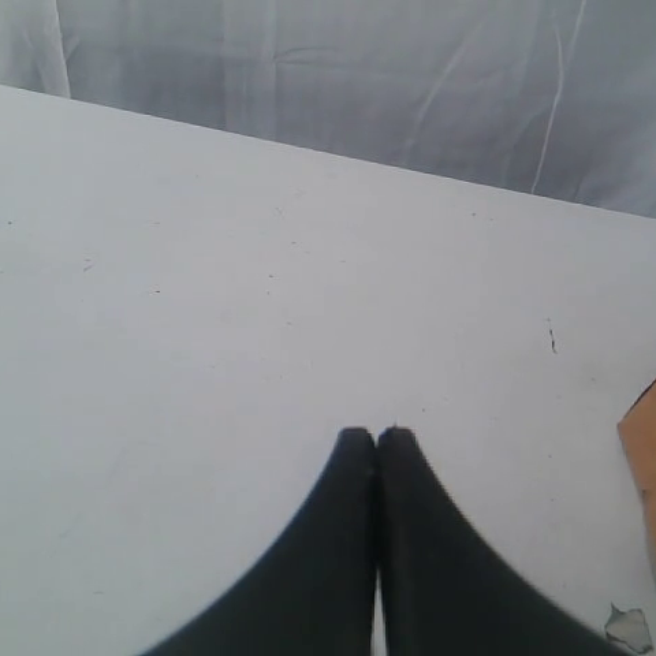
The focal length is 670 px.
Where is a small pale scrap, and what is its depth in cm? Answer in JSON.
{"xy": [627, 629], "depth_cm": 30.0}
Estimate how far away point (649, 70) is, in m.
0.722
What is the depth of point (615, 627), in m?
0.300
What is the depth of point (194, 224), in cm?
54.5
